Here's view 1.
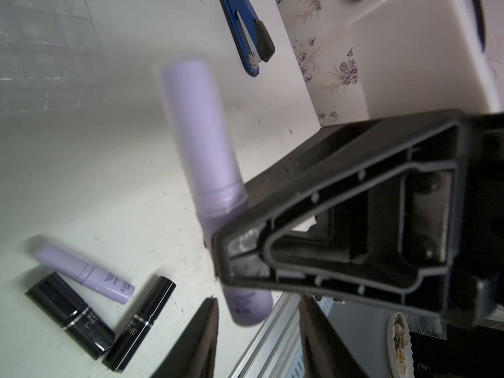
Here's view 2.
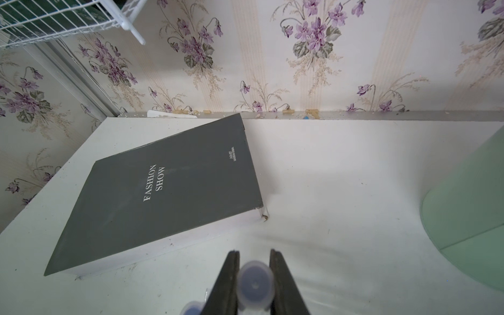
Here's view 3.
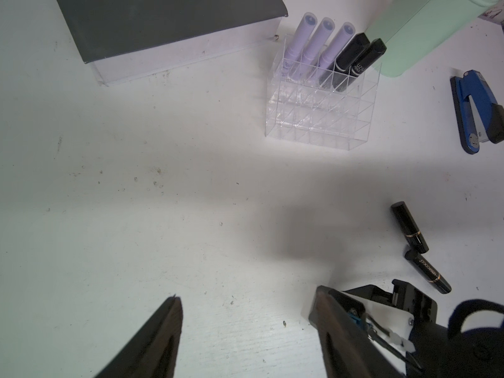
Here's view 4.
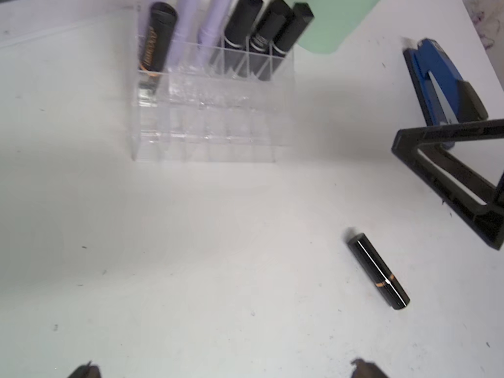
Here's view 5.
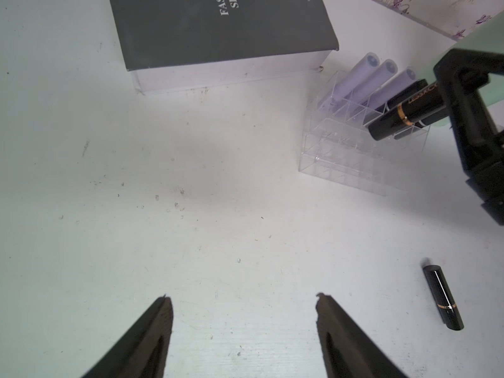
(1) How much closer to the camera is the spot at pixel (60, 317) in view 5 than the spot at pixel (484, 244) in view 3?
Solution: 20.4 centimetres
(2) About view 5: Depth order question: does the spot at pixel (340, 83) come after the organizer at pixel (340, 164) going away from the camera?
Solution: no
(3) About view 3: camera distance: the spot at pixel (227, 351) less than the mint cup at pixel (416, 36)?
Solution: yes
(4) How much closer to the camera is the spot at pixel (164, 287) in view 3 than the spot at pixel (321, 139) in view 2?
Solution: 5.9 centimetres
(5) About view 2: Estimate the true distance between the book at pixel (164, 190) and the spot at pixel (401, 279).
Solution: 28.7 centimetres
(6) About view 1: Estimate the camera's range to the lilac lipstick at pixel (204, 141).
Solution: 5.6 centimetres
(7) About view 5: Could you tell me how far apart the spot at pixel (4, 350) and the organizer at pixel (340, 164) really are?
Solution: 39.6 centimetres
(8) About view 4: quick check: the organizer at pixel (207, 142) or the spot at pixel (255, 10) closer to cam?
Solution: the spot at pixel (255, 10)
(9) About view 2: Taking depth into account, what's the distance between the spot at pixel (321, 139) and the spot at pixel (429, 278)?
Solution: 19.5 centimetres
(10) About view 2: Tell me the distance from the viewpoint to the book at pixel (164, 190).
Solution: 24.9 centimetres
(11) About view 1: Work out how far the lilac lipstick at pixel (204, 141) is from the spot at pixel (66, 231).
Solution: 21.2 centimetres
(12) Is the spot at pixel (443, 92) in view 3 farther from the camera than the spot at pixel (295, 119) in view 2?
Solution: yes
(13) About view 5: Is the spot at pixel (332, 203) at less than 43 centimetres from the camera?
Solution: yes
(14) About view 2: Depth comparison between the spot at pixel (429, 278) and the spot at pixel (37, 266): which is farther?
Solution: the spot at pixel (37, 266)
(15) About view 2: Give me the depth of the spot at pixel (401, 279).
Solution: 18.0 centimetres
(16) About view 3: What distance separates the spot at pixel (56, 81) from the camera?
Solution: 24.6 centimetres
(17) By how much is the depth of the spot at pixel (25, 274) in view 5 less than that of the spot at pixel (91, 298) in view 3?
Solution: 3.5 centimetres
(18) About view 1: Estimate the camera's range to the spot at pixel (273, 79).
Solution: 47.9 centimetres
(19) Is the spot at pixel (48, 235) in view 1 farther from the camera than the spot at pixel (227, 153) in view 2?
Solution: no
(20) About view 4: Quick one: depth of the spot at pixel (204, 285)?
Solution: 27.6 centimetres
